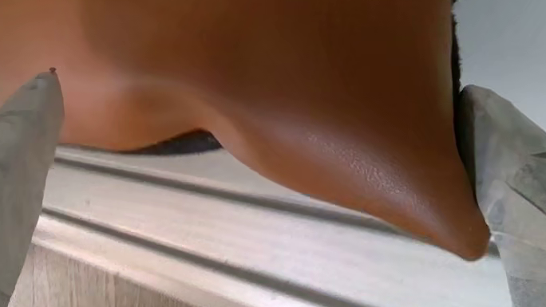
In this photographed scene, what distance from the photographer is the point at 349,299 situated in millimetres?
244

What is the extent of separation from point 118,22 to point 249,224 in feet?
0.524

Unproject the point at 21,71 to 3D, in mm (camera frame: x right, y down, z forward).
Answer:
(-96, -31, 185)

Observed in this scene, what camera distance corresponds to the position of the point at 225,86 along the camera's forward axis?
137 millimetres

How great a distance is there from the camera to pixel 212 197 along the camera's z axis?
30.0cm

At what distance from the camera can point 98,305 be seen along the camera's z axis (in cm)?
48.0

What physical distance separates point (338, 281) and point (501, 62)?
0.118m

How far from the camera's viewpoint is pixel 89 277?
1.593ft

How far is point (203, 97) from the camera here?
139mm

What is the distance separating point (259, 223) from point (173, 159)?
0.074 metres

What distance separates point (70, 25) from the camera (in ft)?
0.527

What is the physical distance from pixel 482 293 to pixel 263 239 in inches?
4.09

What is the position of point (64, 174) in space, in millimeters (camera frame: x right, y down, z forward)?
(-160, 16, 379)

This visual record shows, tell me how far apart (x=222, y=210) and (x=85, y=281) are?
0.265 metres

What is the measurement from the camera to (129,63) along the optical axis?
0.150 meters

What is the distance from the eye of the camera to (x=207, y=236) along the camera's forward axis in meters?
0.296

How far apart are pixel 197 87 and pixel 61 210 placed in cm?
28.3

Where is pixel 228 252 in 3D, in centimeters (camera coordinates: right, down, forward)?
(-2.5, 5.3, 28.2)
